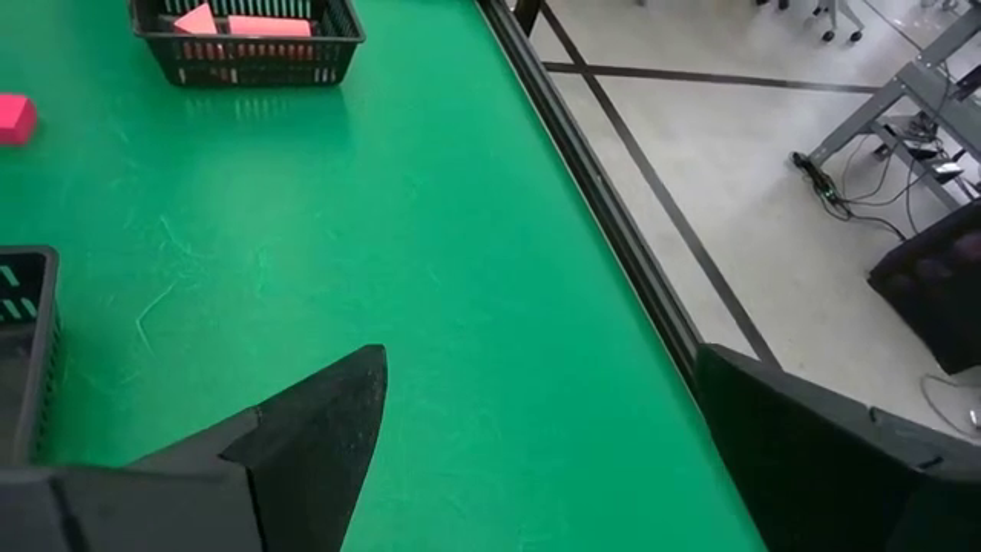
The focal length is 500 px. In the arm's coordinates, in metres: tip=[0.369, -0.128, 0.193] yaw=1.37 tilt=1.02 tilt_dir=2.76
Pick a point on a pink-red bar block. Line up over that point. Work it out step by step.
Pink-red bar block: at (19, 114)
Going straight down, the gripper lands at: (410, 525)
Gap right in the image ≈ -0.267 m
Gap up in the image ≈ 0.212 m
Image right, in the arm's axes = (cos(yaw), sin(yaw)) = (cos(1.37), sin(1.37)) = (0.199, 0.980)
Image up, in the arm's axes = (-sin(yaw), cos(yaw)) = (-0.980, 0.199)
Move = gap right * image right + gap up * image up = -0.267 * (0.199, 0.980) + 0.212 * (-0.980, 0.199) = (-0.261, -0.219) m
Target = tip + move = (0.369, -0.128) + (-0.261, -0.219) = (0.108, -0.347) m
Length of the move = sqrt((-0.261)^2 + (-0.219)^2) = 0.341 m
Lined up to begin with (within 0.02 m)? 0.341 >= 0.02, so no
